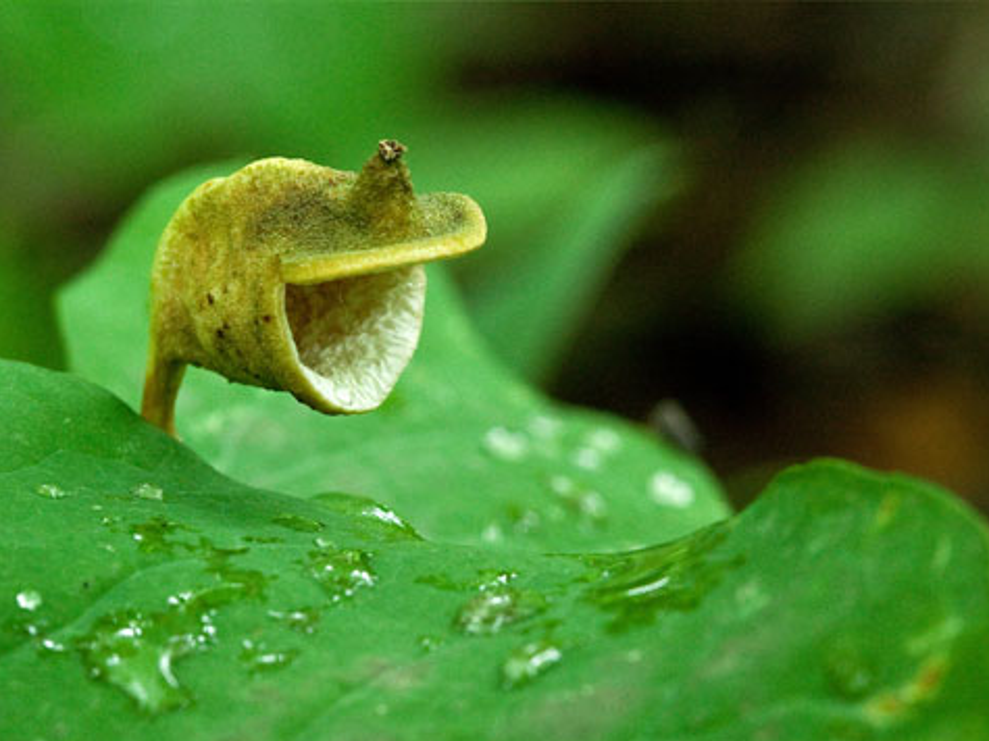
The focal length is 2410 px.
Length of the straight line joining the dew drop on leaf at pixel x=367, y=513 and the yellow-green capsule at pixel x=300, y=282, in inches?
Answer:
From the dew drop on leaf at pixel x=367, y=513 to the yellow-green capsule at pixel x=300, y=282 it is 1.2 in.
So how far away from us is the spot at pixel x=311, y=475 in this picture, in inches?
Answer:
By my estimate, the spot at pixel x=311, y=475 is 8.0 in from the camera.
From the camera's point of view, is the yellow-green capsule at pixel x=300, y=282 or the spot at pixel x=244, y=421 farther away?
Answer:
In terms of distance to the camera, between the spot at pixel x=244, y=421 and the yellow-green capsule at pixel x=300, y=282 the larger belongs to the spot at pixel x=244, y=421.
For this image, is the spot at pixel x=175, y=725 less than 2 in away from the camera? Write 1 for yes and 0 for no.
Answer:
0
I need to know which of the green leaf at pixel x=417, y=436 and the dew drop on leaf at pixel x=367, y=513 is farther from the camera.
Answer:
Of the green leaf at pixel x=417, y=436 and the dew drop on leaf at pixel x=367, y=513, the more distant from the viewpoint is the green leaf.
